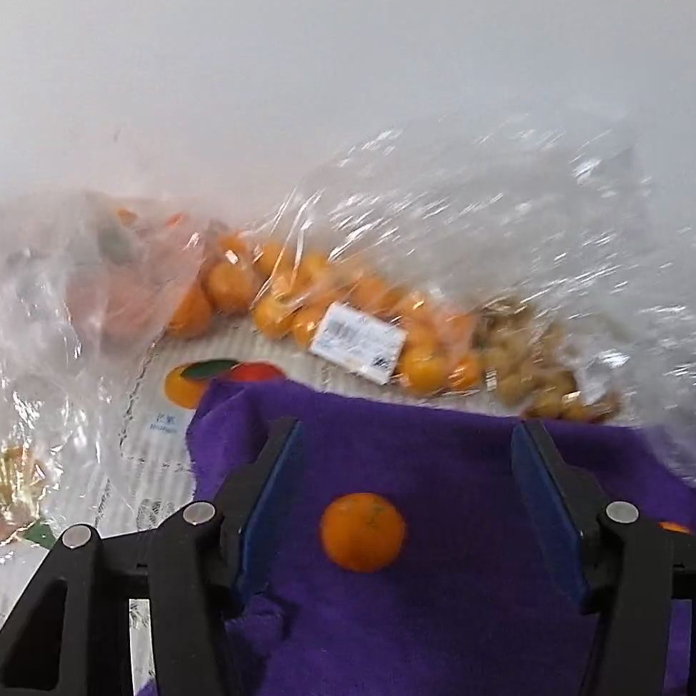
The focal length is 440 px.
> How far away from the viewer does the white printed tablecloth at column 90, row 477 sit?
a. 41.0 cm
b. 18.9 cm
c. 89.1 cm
b
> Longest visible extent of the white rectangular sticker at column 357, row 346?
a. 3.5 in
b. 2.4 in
b
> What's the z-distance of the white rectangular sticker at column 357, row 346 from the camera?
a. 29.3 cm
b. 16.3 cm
a
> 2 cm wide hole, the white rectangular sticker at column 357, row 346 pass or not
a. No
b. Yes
a
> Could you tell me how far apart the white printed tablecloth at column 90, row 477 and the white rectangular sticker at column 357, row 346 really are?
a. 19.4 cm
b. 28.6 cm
a
